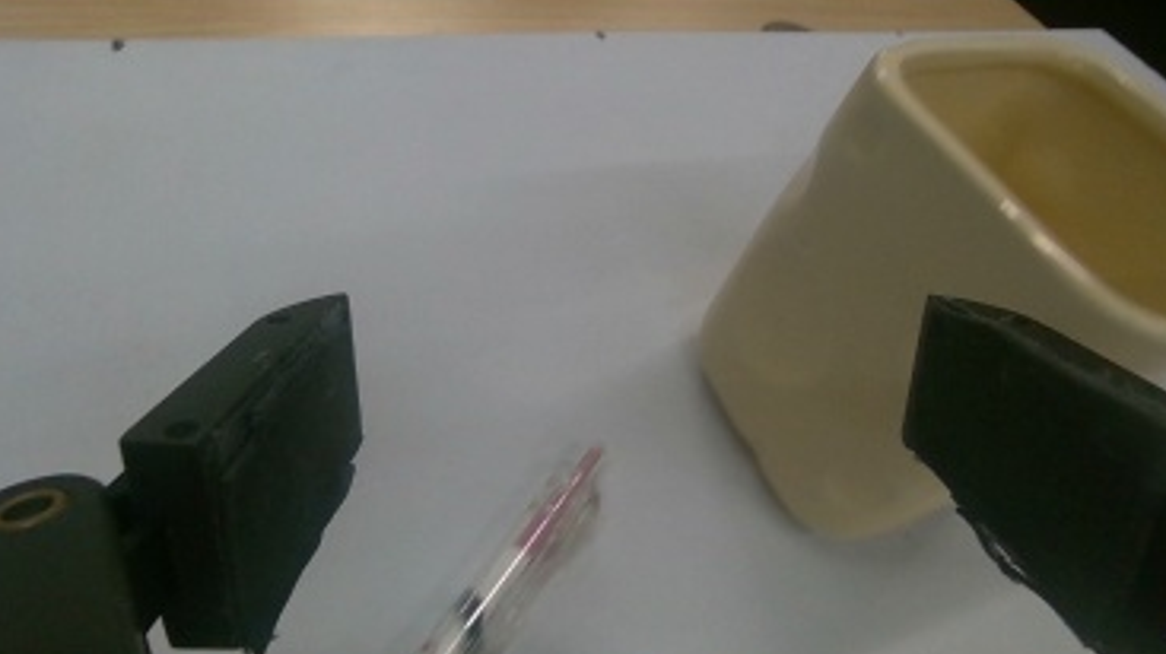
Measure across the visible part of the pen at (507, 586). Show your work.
Physical size ≈ 1.2 cm
Endpoints: (485, 569), (525, 600)
Apparent size = √((525 − 485)² + (600 − 569)²) = 51 px
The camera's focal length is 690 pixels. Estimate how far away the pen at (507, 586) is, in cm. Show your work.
Distance = focal length × physical size ÷ apparent size = 690 × 1.2 ÷ 51 = 16.2 cm
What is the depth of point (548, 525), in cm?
18.3
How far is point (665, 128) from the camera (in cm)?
29.7
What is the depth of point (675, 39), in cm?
34.2
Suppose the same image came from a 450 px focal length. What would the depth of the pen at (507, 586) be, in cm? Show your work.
Distance = focal length × physical size ÷ apparent size = 450 × 1.2 ÷ 51 = 10.6 cm
